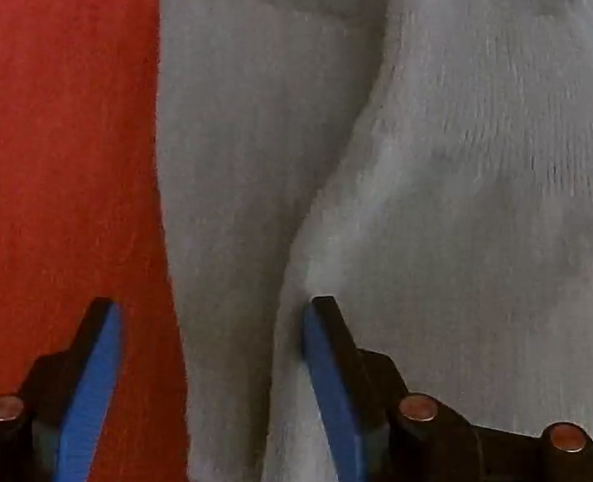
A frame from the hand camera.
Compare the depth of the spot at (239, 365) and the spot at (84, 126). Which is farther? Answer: The spot at (84, 126)
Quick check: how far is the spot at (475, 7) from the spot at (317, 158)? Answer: 0.089 meters
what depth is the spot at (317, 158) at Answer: 0.157 meters
